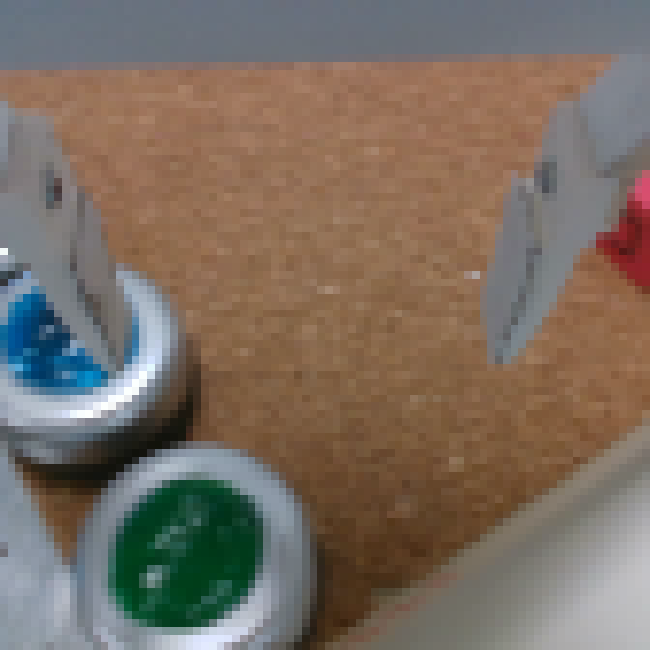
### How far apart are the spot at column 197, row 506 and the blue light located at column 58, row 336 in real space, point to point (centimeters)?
7.0

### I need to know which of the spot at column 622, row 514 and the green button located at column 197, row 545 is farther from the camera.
spot at column 622, row 514

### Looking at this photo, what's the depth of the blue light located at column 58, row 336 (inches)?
9.9

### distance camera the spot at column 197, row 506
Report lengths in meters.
0.228

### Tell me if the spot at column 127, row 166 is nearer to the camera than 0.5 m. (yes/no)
Yes

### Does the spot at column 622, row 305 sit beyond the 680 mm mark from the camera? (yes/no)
No

